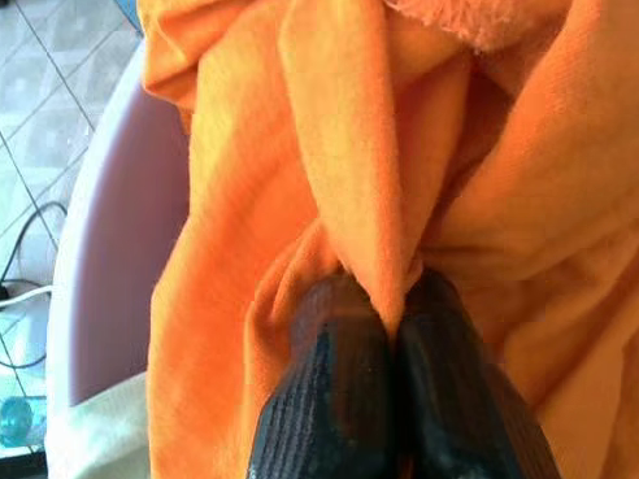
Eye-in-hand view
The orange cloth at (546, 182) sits 7 centimetres from the camera.
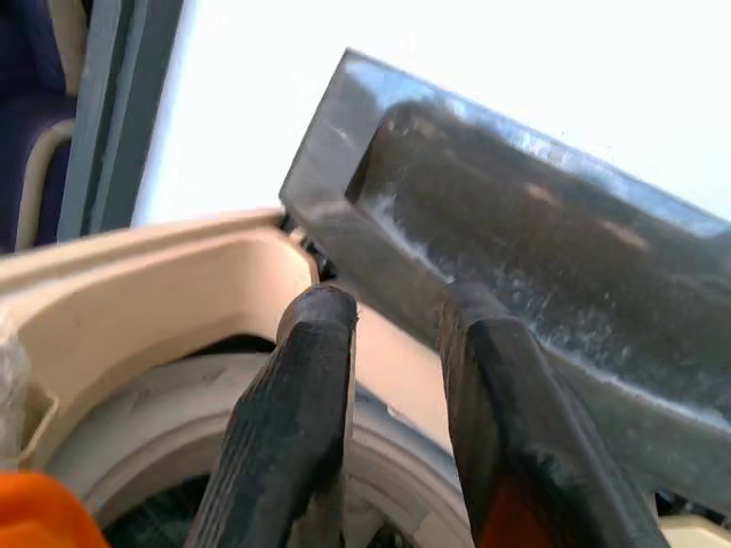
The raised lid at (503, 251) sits 35 centimetres from the camera.
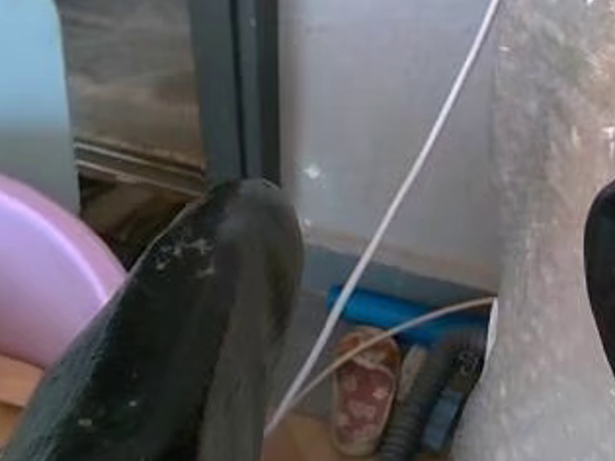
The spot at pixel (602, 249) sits 10 centimetres from the camera.
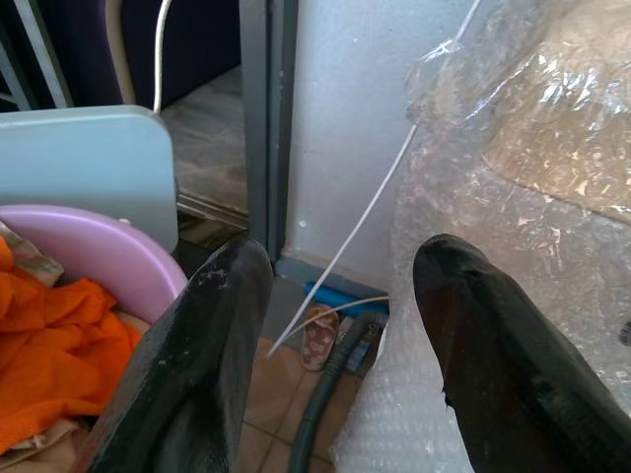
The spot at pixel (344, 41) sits 69 centimetres from the camera.
